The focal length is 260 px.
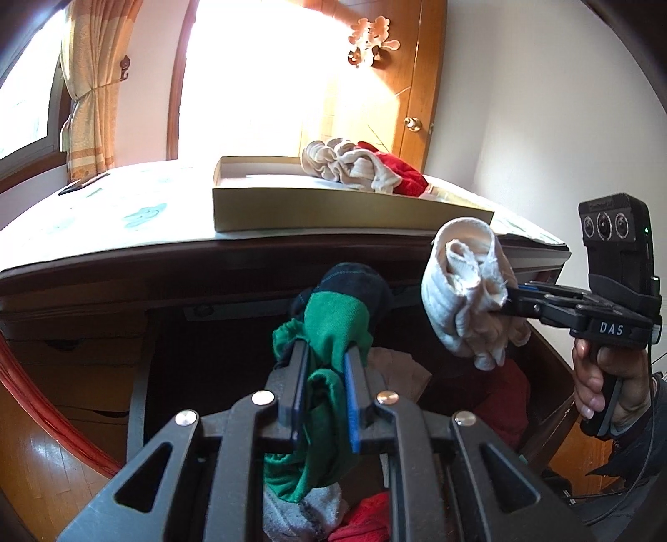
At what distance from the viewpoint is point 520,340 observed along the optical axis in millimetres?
188

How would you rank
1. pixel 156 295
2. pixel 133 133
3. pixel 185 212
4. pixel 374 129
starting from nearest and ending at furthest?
pixel 156 295
pixel 185 212
pixel 133 133
pixel 374 129

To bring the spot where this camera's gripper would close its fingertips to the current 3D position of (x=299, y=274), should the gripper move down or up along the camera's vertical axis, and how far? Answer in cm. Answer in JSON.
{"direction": "up", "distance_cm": 4.6}

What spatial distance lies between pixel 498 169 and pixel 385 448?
3.605ft

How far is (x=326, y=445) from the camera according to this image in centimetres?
8.8

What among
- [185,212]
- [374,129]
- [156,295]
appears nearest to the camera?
[156,295]

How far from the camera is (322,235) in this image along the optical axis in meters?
0.204

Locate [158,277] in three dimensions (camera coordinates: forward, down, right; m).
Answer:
(0.161, -0.007, -0.126)

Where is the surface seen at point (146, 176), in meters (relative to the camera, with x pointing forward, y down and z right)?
(0.367, -0.214, -0.348)

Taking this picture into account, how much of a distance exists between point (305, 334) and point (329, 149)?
0.300m

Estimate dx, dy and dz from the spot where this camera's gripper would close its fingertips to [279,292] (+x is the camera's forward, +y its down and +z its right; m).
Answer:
(0.078, -0.031, -0.040)

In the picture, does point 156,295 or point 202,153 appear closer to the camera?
point 156,295

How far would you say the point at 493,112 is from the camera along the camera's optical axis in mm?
672

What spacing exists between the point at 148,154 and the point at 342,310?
1.146 m

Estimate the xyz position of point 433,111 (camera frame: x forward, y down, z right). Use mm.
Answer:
(799, -718, 432)

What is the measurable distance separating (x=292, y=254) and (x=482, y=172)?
101.7cm

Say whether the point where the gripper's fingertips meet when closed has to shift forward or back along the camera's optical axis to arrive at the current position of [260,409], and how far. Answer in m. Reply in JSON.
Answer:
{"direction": "back", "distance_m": 0.061}

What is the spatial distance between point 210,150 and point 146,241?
1.210m

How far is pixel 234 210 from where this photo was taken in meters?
0.172

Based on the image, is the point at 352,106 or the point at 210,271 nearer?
the point at 210,271

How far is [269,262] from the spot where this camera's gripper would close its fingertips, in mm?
93

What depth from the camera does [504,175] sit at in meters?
0.762

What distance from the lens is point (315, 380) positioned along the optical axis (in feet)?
0.317

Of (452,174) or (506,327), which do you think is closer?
(506,327)

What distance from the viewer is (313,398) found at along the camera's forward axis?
0.095 meters

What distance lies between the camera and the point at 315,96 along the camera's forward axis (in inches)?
43.58

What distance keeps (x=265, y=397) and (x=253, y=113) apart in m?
1.444
